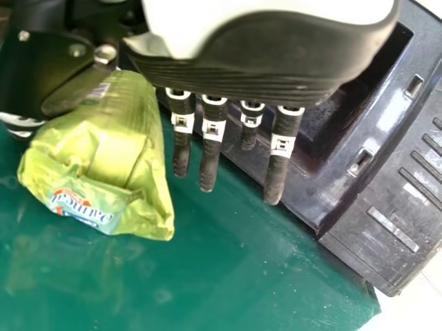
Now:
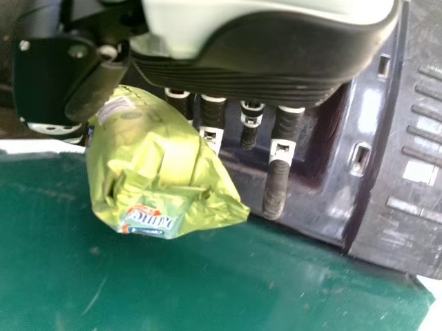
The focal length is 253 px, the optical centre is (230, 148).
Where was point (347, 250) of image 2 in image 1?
[319, 238]
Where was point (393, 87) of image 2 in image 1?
[414, 109]
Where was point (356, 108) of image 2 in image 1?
[373, 115]
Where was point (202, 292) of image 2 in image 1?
[184, 232]
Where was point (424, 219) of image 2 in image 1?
[395, 238]
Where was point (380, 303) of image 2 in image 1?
[328, 295]
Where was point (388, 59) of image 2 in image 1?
[421, 81]
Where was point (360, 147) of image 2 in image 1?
[364, 151]
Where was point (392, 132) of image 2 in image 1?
[397, 150]
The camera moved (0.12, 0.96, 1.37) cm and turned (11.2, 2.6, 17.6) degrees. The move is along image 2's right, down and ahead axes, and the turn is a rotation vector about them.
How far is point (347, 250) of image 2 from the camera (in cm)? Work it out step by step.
Match in image 1: (319, 238)
Lens distortion: too large to triangulate
Depth by eye ≈ 18.4 cm
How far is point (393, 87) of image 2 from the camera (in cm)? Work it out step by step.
Match in image 1: (414, 109)
Lens distortion: too large to triangulate
Depth by eye ≈ 19.0 cm
